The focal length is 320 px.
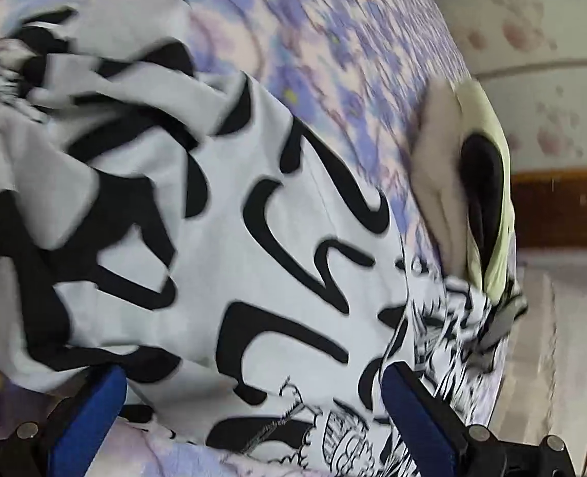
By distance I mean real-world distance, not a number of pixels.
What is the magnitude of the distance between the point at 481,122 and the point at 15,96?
443 mm

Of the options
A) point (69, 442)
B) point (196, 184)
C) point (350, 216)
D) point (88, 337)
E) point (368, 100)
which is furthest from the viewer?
point (368, 100)

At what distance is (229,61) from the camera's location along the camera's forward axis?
0.539 feet

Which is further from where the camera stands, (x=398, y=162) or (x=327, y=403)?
(x=398, y=162)

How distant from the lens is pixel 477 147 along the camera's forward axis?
1.002 ft

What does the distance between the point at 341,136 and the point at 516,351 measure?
175.6cm

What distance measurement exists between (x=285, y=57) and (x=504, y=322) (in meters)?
0.472

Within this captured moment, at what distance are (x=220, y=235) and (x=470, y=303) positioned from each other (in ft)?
1.138

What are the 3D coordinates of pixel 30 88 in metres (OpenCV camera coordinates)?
(-0.095, -0.063, 0.078)

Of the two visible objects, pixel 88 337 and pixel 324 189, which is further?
pixel 324 189

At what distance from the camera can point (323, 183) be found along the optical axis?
0.198 metres

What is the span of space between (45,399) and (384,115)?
0.360 m

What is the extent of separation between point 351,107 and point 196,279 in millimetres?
203

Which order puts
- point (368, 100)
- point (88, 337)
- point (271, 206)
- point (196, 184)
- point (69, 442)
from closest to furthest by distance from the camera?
point (69, 442) < point (88, 337) < point (196, 184) < point (271, 206) < point (368, 100)

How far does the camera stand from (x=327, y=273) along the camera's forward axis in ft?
0.652

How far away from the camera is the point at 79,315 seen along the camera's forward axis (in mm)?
84

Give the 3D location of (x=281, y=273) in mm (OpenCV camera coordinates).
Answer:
(-7, 19, 175)

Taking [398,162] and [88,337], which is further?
[398,162]

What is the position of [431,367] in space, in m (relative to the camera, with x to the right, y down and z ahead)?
(0.162, 0.140, 0.315)

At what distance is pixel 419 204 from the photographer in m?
0.365

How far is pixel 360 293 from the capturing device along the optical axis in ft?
0.720

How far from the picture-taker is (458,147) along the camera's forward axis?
0.334 m

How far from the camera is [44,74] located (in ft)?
0.265
